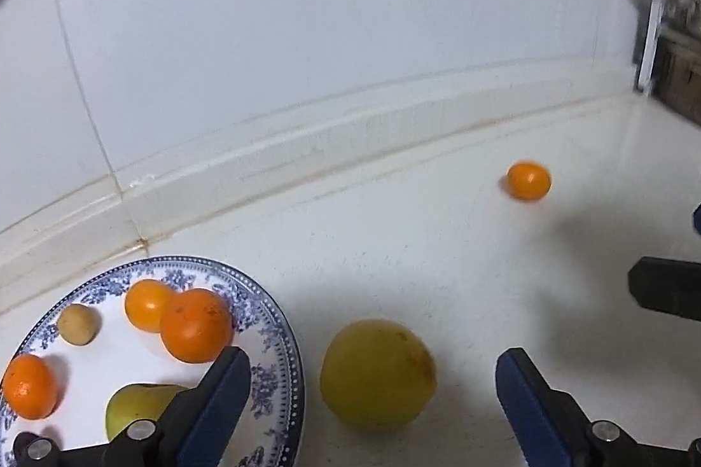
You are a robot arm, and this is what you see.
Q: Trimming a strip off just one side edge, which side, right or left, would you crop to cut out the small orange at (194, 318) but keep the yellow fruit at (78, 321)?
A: Right
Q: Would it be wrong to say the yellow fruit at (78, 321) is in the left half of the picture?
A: No
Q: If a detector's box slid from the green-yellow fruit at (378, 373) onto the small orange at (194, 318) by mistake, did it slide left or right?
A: Left
